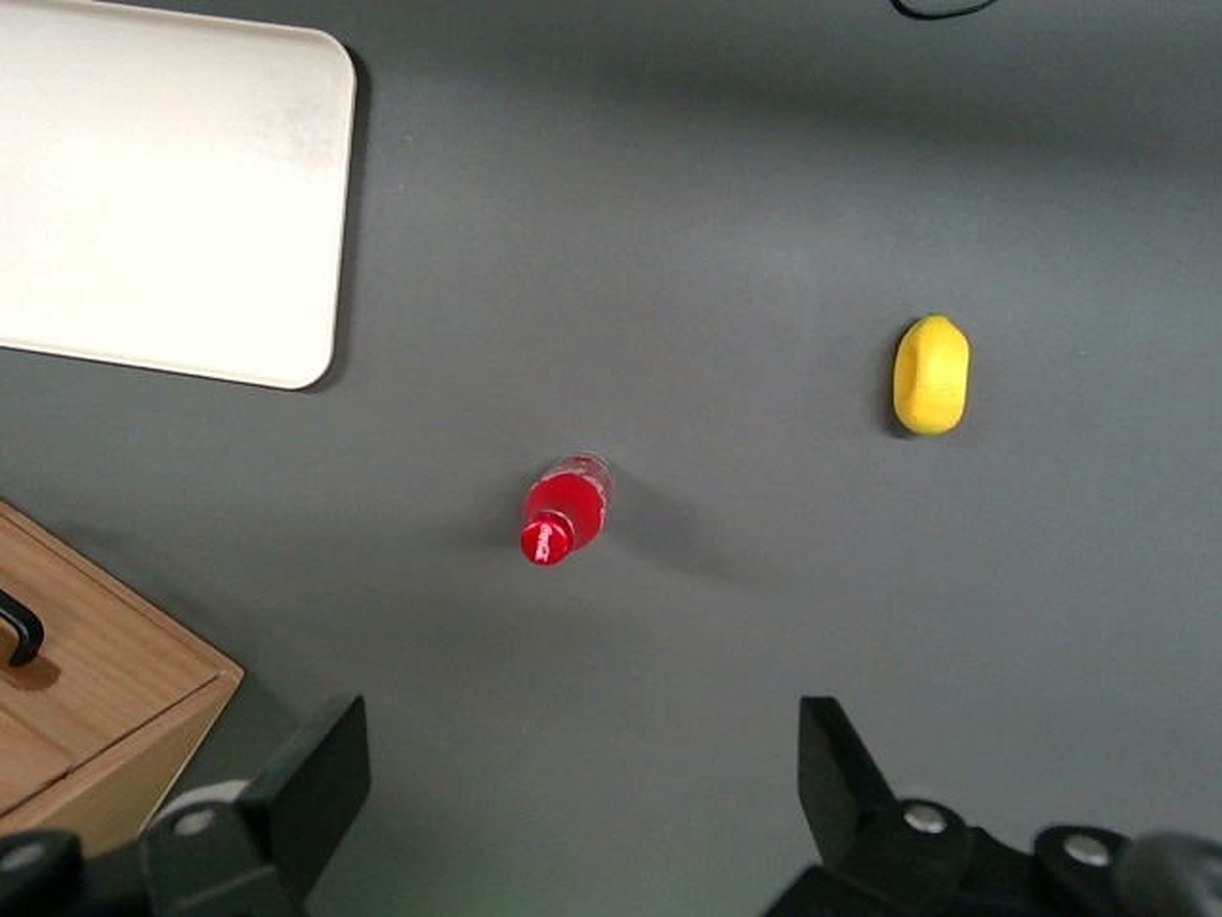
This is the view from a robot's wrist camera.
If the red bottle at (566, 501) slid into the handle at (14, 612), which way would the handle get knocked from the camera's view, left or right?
Left
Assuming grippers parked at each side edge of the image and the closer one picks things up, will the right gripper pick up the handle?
No
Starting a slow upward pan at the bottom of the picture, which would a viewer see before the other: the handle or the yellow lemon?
The handle
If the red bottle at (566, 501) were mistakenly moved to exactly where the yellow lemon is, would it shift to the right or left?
Right
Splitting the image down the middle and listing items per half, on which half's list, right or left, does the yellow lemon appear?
Right
